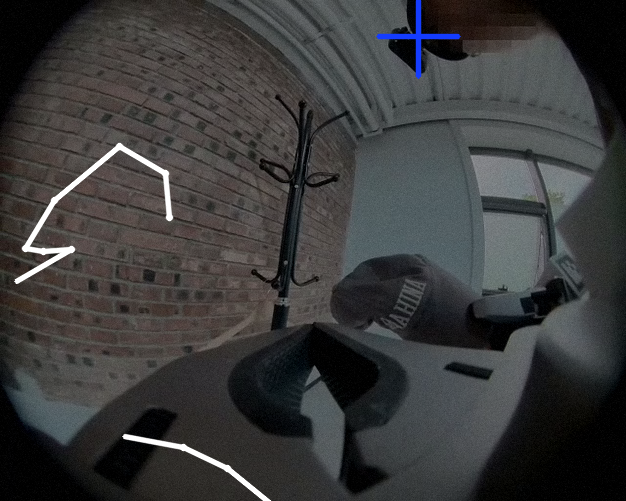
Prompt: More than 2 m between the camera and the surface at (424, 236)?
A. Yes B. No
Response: B

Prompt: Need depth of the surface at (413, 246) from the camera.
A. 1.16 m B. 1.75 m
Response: A

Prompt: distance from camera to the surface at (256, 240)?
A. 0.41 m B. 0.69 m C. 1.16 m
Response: B

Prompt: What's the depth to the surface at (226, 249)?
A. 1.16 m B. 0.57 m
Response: B

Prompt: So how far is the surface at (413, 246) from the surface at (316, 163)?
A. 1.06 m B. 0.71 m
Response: A

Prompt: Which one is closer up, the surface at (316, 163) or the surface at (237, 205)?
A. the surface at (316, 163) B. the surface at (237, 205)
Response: B

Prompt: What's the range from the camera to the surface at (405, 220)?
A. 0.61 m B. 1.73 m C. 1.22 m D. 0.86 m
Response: C

